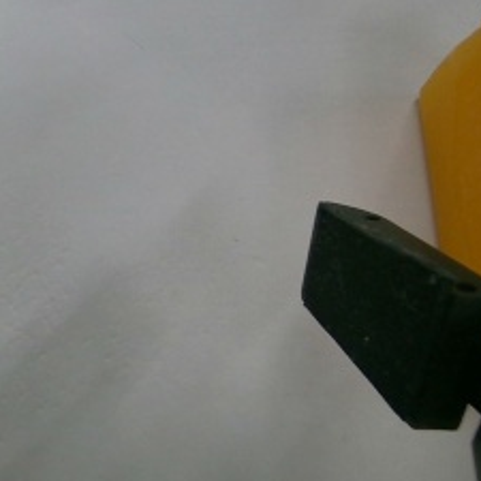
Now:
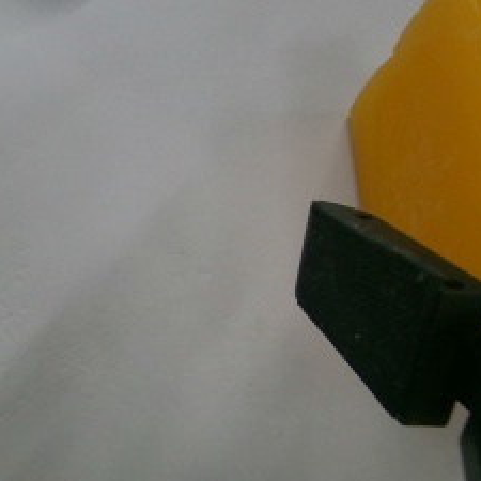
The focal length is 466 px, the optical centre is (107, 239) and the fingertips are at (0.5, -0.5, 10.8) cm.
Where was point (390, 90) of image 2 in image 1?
[476, 66]
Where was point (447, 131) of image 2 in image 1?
out of view
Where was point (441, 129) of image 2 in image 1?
out of view
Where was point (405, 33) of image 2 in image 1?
out of view
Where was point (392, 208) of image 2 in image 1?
[476, 197]
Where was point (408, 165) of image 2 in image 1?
out of view
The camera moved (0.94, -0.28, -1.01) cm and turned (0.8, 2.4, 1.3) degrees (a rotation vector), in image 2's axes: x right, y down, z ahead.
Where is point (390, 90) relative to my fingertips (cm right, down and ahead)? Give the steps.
Same point in image 1: (476, 66)
Lens distortion: small
Corrected for the turn = (476, 66) rotated by (-0.8, -2.4, -1.3) degrees = (440, 71)
Shift in x = 440 − 390 = 50 px
Pixels from centre = 440 − 107 = 333 px
Depth = (focal length × move right − pixels from centre × move ahead) / shift = (466 × 0.94 − 333 × (-1.01)) / 50 = (438.04 − (-336.33)) / 50 = 774.37 / 50 = 15.5 cm
Right of the camera = (x − centre x) × depth / focal length = (390 − 107) × 15.5 / 466 = 9.4 cm
Down from the camera = (y − centre y) × depth / focal length = (90 − 239) × 15.5 / 466 = -5.0 cm
From the fingertips = (right, down, depth) − fingertips = (9.4, -5.0, 15.5) − (0.5, -0.5, 10.8) = (8.9, -4.5, 4.7) cm
Between the fingers? no
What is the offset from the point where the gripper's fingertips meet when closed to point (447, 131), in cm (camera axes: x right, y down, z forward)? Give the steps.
Same point in image 1: out of view, so can't triangulate
Depth by eye ≈ 12.2 cm
Right of the camera = (x − centre x) × depth / focal length = (447 − 107) × 12.2 / 466 = 8.9 cm
Down from the camera = (y − centre y) × depth / focal length = (131 − 239) × 12.2 / 466 = -2.8 cm
From the fingertips = (right, down, depth) − fingertips = (8.9, -2.8, 12.2) − (0.5, -0.5, 10.8) = (8.4, -2.3, 1.4) cm
Between the fingers? no
